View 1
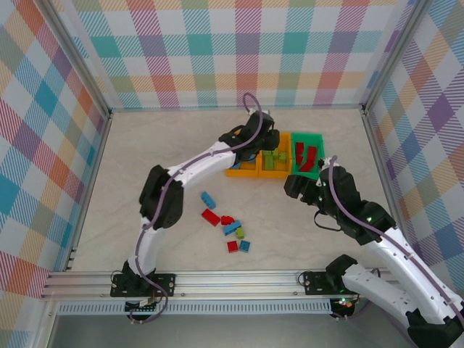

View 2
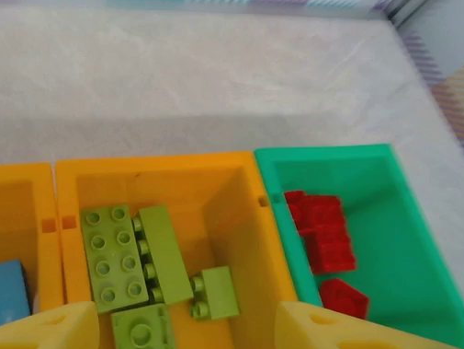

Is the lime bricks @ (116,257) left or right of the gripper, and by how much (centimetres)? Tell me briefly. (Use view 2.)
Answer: Something like 4.2 centimeters to the left.
